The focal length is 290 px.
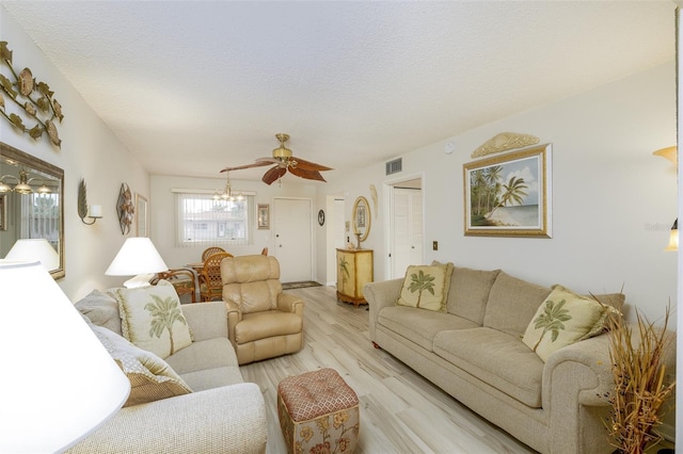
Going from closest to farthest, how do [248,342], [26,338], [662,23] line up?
1. [26,338]
2. [662,23]
3. [248,342]

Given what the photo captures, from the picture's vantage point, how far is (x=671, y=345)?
5.00 feet

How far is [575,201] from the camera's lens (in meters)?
2.31

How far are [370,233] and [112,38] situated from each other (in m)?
3.85

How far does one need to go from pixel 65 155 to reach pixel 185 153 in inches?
82.8

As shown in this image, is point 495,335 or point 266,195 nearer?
point 495,335

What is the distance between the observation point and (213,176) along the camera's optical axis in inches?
223

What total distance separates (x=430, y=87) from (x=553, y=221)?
152cm

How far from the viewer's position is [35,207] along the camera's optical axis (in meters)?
1.51

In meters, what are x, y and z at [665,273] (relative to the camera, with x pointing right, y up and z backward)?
(2.07, -0.30, -1.88)

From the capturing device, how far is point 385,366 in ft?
9.03

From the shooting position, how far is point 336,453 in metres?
1.61

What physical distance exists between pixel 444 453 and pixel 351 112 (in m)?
2.50

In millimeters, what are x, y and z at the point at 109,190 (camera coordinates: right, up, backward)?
(-2222, 352, -2824)

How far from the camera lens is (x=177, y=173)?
17.5 feet

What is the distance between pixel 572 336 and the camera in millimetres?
1769

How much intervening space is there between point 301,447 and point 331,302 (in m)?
3.50

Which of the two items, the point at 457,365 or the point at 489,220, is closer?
the point at 457,365

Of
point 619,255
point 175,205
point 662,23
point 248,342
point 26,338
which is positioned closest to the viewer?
point 26,338

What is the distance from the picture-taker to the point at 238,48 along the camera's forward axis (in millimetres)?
1627

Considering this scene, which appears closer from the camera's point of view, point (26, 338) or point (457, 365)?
point (26, 338)

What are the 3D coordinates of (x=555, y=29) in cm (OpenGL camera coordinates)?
(109, 101, -150)

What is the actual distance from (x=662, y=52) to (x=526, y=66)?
0.74 m
